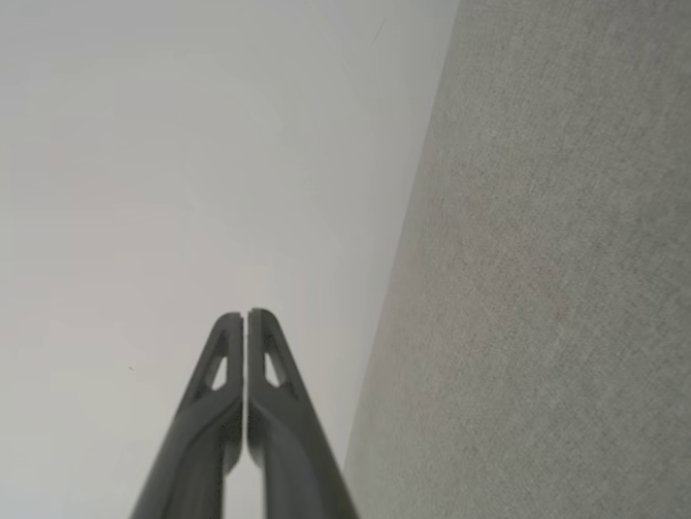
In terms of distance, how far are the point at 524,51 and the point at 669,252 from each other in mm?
138

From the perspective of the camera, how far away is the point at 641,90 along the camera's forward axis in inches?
7.63

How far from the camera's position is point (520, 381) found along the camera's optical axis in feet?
0.852

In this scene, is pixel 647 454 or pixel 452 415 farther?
pixel 452 415

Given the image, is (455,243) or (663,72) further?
(455,243)

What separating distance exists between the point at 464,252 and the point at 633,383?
0.142 m

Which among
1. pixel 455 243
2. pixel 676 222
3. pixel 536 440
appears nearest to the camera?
pixel 676 222

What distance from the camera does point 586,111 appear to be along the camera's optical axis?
0.724ft

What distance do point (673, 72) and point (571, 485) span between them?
0.534ft

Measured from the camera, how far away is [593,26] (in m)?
0.218

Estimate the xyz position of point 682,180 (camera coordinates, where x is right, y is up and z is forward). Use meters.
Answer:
(0.106, 0.026, 0.178)

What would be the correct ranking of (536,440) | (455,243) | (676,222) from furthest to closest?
(455,243), (536,440), (676,222)

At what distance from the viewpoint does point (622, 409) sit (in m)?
0.201

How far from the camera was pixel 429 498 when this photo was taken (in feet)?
1.213

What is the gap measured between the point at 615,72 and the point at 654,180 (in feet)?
0.157

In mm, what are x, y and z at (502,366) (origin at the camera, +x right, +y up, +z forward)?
(79, -56, 277)

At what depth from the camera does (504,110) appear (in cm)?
28.8

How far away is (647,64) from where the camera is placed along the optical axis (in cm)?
19.1

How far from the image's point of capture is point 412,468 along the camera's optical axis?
405 millimetres

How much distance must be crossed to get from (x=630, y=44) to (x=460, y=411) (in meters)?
0.217

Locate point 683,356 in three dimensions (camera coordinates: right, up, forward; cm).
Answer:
(10.5, -3.0, 17.7)

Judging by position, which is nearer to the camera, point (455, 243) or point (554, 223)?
point (554, 223)

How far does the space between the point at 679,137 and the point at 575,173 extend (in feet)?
0.165
